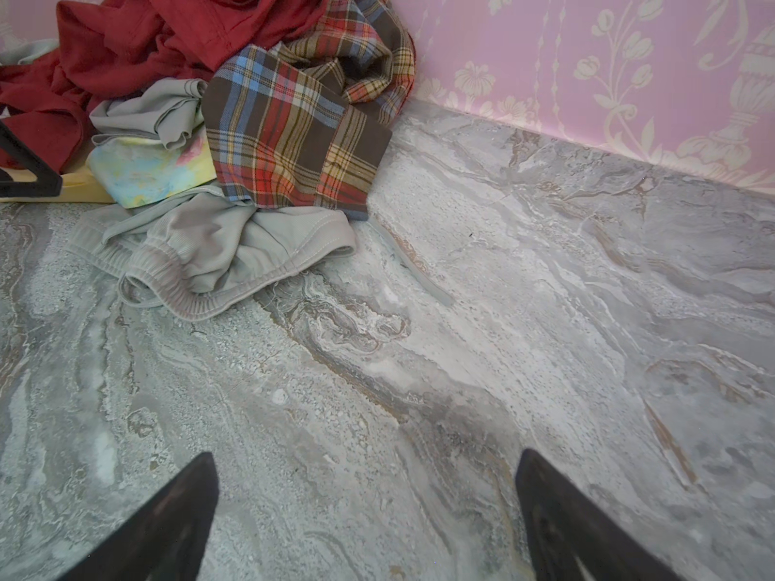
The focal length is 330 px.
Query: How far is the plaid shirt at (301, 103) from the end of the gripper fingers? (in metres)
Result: 0.285 m
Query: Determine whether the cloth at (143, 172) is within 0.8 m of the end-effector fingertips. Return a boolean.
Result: true
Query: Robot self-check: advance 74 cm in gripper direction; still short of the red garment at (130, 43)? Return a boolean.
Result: false
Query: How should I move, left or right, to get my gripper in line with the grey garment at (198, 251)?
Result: left
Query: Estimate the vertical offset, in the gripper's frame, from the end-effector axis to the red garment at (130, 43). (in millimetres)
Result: 141 mm up
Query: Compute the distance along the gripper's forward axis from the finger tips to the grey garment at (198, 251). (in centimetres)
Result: 17.9 cm
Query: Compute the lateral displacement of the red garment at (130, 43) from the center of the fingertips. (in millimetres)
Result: 226 mm to the left
